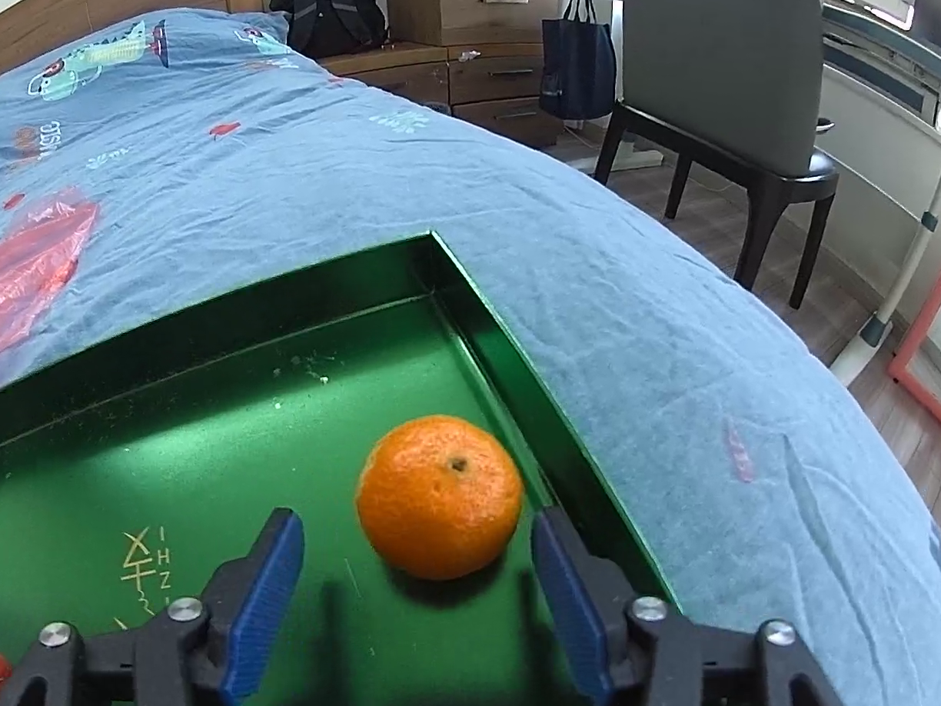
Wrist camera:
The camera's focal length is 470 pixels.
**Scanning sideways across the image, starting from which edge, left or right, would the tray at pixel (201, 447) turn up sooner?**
left

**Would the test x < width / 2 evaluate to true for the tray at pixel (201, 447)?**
yes

